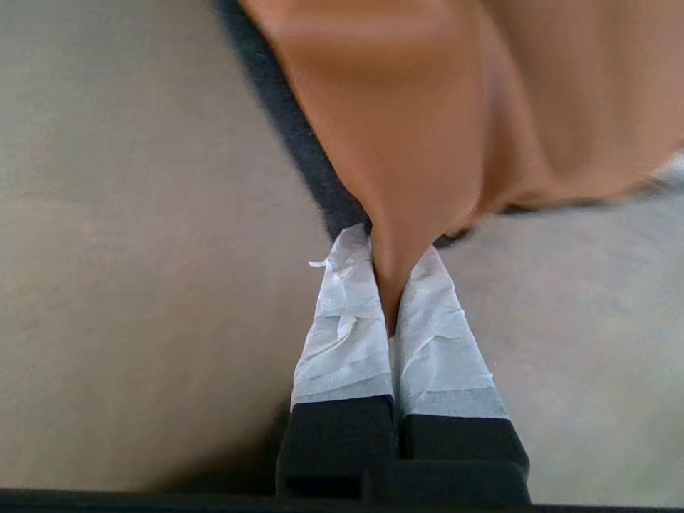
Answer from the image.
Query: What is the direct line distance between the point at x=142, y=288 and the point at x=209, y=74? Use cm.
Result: About 19.4 cm.
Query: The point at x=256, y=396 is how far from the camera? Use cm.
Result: About 51.6 cm.
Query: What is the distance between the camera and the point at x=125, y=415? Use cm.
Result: About 46.9 cm.
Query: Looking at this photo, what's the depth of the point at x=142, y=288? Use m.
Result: About 0.417 m.
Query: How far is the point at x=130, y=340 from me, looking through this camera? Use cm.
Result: About 43.4 cm.
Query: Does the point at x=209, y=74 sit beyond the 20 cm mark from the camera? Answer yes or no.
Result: Yes.
